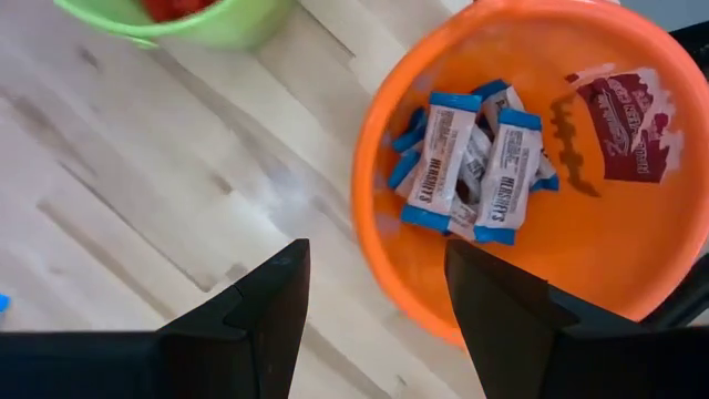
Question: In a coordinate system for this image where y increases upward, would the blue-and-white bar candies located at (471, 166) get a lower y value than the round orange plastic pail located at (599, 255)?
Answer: no

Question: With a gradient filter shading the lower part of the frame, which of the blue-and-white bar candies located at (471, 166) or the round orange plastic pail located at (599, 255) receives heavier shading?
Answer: the round orange plastic pail

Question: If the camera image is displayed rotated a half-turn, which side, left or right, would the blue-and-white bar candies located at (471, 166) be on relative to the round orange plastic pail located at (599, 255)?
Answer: right

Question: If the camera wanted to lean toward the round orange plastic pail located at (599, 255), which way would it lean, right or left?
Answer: right

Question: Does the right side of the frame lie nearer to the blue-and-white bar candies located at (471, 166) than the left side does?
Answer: yes

